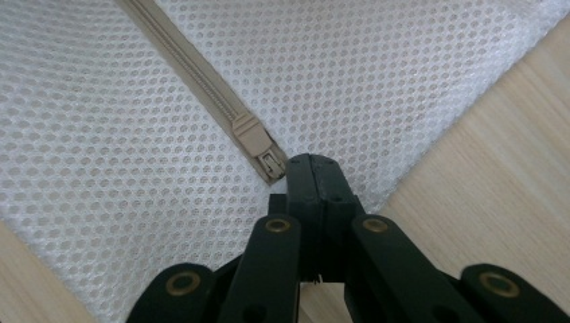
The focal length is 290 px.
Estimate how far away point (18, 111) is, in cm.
9.9
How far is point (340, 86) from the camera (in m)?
0.10
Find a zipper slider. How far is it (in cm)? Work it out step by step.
Pixel: (250, 132)
Edges: (238, 116), (281, 176)
Apparent size = √((281 − 238)² + (176 − 116)²) = 74 px
Actual size ≈ 2.6 cm
Distance from the camera = focal length × actual size ÷ apparent size = 290 × 2.6 ÷ 74 = 10.2 cm
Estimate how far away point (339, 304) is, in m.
0.11
